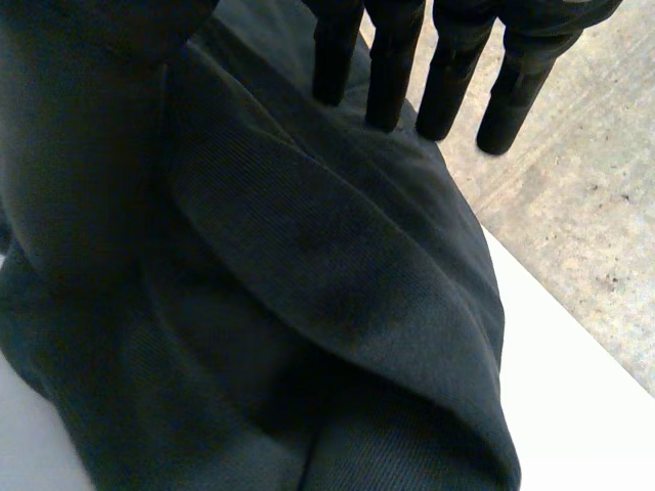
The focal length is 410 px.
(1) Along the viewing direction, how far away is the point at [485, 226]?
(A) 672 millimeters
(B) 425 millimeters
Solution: (A)
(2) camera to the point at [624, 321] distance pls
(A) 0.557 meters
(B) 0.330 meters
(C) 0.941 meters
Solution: (A)
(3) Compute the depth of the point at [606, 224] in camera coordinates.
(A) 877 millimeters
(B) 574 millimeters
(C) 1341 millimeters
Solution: (B)
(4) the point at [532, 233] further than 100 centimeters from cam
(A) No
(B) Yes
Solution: (A)
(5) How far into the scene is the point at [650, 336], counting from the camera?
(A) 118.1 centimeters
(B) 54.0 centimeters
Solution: (B)
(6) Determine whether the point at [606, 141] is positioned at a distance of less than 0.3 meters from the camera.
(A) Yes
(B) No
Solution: (B)
